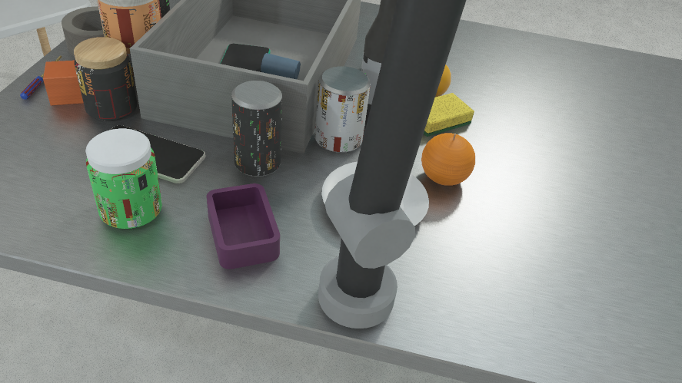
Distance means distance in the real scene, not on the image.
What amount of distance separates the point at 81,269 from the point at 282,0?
2.194 ft

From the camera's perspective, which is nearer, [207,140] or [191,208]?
[191,208]

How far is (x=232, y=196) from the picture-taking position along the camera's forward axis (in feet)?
2.544

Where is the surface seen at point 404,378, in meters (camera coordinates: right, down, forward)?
(0.150, 0.445, 1.420)

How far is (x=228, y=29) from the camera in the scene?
1146mm

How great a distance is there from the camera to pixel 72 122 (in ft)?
2.946

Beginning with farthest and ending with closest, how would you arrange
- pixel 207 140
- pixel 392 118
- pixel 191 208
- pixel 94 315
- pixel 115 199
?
pixel 94 315 > pixel 207 140 > pixel 191 208 > pixel 115 199 > pixel 392 118

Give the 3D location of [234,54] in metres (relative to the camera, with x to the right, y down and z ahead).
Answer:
(-0.189, -0.246, 1.065)

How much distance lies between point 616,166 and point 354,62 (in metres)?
0.483

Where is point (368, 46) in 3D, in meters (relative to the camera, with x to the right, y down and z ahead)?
(0.041, -0.214, 0.878)

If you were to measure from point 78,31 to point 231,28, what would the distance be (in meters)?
0.277

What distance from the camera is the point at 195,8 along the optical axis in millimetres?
1008

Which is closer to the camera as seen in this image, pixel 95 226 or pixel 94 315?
pixel 95 226

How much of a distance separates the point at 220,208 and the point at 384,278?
0.803 ft

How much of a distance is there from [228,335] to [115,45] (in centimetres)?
82.3

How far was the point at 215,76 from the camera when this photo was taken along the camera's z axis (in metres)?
0.837

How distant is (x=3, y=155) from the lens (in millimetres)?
830

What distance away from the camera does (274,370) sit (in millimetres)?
1405

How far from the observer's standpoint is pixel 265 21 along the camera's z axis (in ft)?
3.877

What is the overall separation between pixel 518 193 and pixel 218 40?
615 millimetres

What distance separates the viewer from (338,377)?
4.615 feet

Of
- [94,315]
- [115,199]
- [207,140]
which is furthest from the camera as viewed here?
[94,315]

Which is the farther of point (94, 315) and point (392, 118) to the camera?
point (94, 315)
